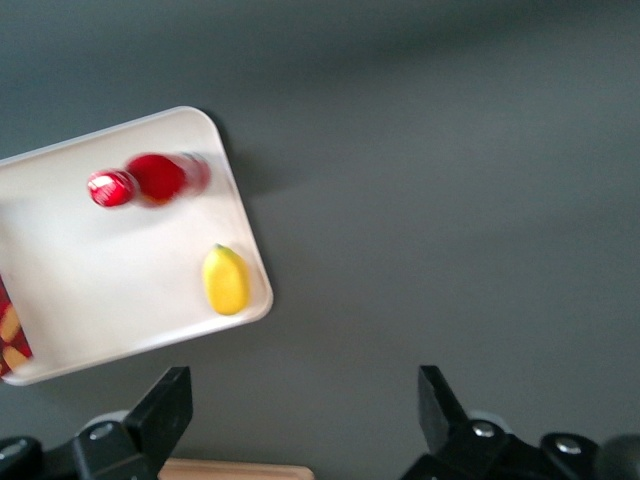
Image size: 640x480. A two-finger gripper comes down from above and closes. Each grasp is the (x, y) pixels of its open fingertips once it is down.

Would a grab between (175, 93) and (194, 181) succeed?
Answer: No

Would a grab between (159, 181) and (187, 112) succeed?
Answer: No

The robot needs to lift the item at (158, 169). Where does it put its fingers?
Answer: [[131, 152], [146, 217]]

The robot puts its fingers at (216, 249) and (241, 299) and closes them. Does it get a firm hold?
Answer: No

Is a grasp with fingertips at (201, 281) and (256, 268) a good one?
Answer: Yes

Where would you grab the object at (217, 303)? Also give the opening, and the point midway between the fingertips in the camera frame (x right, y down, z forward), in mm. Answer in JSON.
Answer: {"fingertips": [[201, 282], [257, 269]], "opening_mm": 70, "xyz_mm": [-116, 43, 469]}

